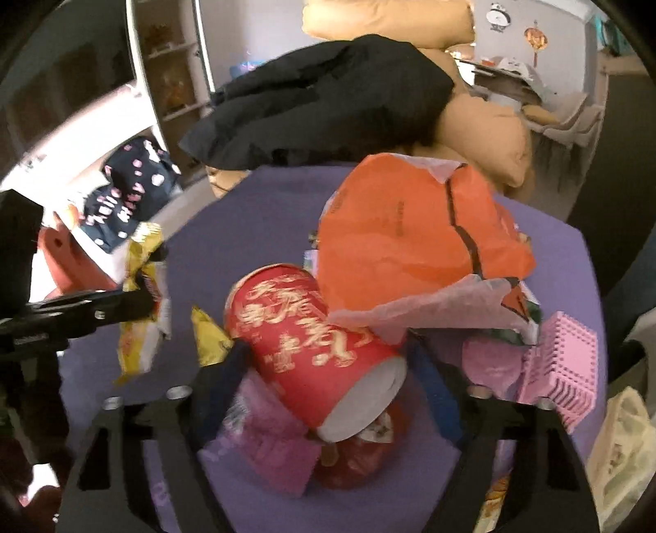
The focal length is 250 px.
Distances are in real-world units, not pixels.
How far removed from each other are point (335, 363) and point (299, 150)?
0.360m

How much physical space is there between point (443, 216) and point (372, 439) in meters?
0.139

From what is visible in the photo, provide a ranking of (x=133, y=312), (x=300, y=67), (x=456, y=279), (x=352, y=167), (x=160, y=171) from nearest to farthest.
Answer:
(x=456, y=279)
(x=133, y=312)
(x=352, y=167)
(x=300, y=67)
(x=160, y=171)

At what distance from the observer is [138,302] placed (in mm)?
125

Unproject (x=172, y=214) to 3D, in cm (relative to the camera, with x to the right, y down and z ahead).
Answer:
(-96.5, -38.3, 132.6)

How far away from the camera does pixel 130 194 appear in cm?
116.2

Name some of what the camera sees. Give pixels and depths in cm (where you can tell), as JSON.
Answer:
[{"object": "red paper cup", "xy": [312, 328], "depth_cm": 10.8}, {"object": "pink packet", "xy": [267, 439]}, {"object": "orange wrapper", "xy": [414, 246], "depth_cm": 11.9}]

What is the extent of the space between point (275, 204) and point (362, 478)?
1.002ft

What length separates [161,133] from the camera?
1.162m

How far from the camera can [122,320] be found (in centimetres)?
11.6

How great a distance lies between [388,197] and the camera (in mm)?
162

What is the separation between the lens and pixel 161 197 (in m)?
1.348

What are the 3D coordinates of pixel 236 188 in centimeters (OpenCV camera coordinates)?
(-14.7, -14.0, 37.1)

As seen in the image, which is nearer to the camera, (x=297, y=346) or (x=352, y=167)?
(x=297, y=346)

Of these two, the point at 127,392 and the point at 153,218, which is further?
the point at 153,218

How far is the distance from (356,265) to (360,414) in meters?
0.068

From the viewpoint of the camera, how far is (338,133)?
0.355 metres

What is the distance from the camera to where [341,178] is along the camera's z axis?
1.106ft
